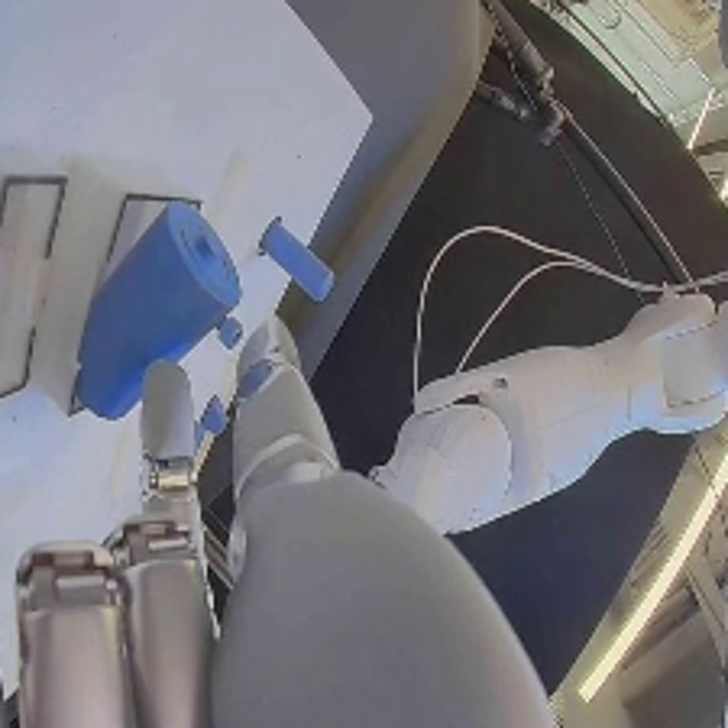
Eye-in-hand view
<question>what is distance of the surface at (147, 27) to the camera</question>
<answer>4.1 inches</answer>
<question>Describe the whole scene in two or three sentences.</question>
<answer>A gray robotic hand reaches toward a white surface that holds a large blue object and several smaller blue pieces. A white robot arm with thin white cables extends in from the right, in front of a dark area. Bright strip lights are visible along the right edge.</answer>
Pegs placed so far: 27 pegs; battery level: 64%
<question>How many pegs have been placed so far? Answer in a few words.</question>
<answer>27 pegs</answer>
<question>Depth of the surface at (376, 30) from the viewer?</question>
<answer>9.8 inches</answer>
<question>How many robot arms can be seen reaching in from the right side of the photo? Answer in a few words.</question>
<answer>One robot arm</answer>
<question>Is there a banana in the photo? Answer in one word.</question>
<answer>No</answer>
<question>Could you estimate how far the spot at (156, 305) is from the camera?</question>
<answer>4.6 inches</answer>
